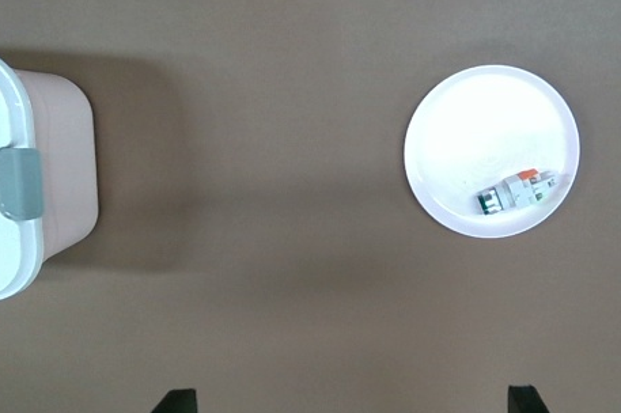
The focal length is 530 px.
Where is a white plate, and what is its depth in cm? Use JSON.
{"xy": [491, 122], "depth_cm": 56.5}
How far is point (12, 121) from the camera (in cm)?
45.6
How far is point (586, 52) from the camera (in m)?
0.546
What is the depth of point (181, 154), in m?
0.608
